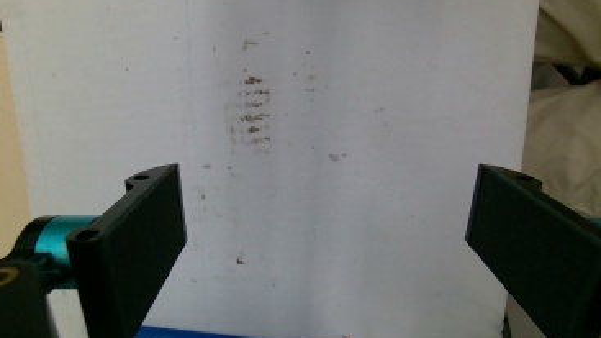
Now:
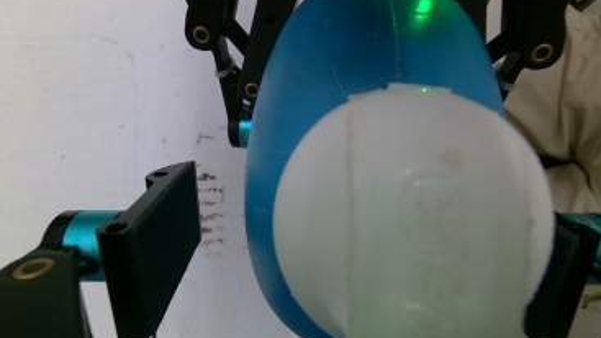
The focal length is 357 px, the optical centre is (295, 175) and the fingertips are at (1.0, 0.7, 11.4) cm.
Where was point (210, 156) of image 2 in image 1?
[256, 61]
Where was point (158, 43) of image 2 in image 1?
out of view
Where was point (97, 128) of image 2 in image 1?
[154, 41]
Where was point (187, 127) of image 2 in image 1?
[234, 34]
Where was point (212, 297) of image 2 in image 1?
[261, 190]
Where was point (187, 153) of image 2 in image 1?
[235, 59]
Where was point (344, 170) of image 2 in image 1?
out of view
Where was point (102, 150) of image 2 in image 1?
[160, 61]
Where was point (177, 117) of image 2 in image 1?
[225, 26]
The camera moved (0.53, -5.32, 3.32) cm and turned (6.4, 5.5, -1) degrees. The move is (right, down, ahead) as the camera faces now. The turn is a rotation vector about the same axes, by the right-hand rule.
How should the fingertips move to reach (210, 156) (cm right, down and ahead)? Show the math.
Match in image 1: (256, 61)
Lens distortion: small
Without the rotation = (256, 61) rotated by (-6.4, -5.5, 1) degrees = (224, 101)
Shift in y = 101 - 156 = -55 px
Pixels from centre = 101 - 175 = -74 px
Depth = (focal length × move down - pixels from centre × move ahead) / shift = (357 × (-5.32) - (-74) × 3.32) / (-55) = (-1899.24 - (-245.68)) / (-55) = -1653.56 / (-55) = 30.1 cm
Right of the camera = (x - centre x) × depth / focal length = (210 - 295) × 30.1 / 357 = -7.2 cm
Down from the camera = (y - centre y) × depth / focal length = (156 - 175) × 30.1 / 357 = -1.6 cm
From the fingertips = (right, down, depth) - fingertips = (-7.2, -1.6, 30.1) - (1.0, 0.7, 11.4) = (-8.2, -2.3, 18.7) cm
Between the fingers? no
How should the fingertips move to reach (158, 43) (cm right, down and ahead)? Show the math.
Match in image 1: out of view, so can't triangulate
Depth by eye ≈ 29.7 cm
Right of the camera ≈ -11.5 cm
Down from the camera ≈ -11.1 cm
From the fingertips = (right, down, depth) - fingertips = (-11.5, -11.1, 29.7) - (1.0, 0.7, 11.4) = (-12.5, -11.8, 18.3) cm
Between the fingers? no
